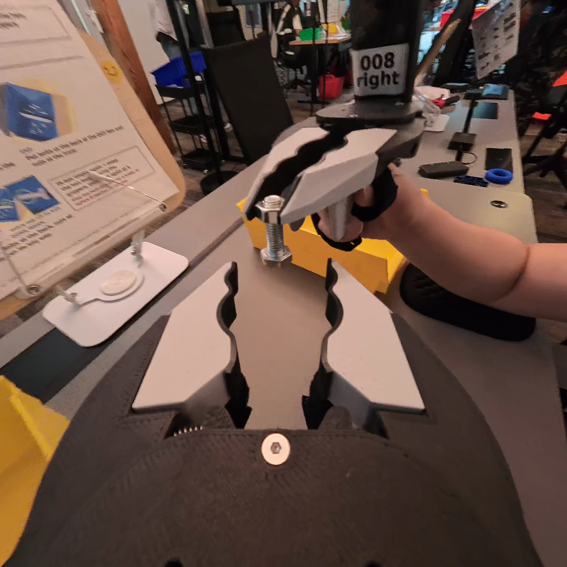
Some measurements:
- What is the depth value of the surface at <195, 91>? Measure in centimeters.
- Around 165.6 centimeters.
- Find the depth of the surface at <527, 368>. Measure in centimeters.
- About 31.5 centimeters.
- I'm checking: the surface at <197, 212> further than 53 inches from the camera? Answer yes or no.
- No
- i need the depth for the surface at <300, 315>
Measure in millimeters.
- It's roughly 393 millimeters from the lens.
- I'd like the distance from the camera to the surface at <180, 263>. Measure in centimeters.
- The surface at <180, 263> sits about 48.8 centimeters away.
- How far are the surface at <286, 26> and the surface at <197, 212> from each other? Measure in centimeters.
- Somewhere around 465.4 centimeters.
